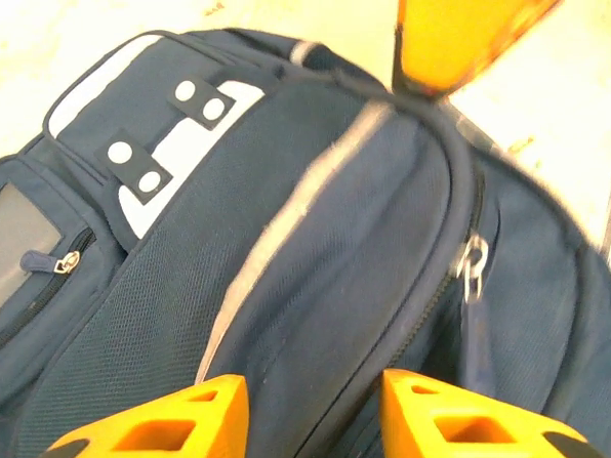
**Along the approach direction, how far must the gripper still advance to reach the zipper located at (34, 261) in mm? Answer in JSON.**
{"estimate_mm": 139}

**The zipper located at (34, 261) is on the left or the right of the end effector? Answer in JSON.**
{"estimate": "left"}

